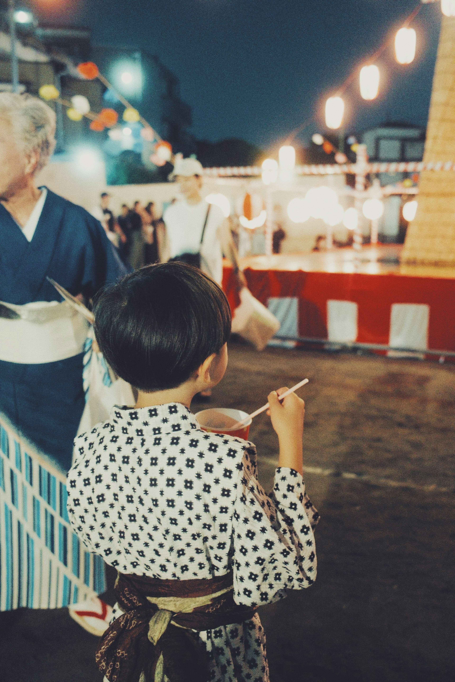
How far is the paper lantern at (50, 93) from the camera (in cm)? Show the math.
Edge pixels: (38, 92), (59, 92)
Actual size ≈ 34.7 cm
Apparent size = 59 - 38 = 21 px
Focal length ≈ 520 px
Depth = focal length · actual size / apparent size = 520 · 34.7 / 21 = 859.2 cm
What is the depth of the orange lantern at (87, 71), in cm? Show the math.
Edge pixels: (77, 70), (98, 70)
Actual size ≈ 32.8 cm
Apparent size = 98 - 77 = 21 px
Depth = focal length · actual size / apparent size = 520 · 32.8 / 21 = 812.2 cm
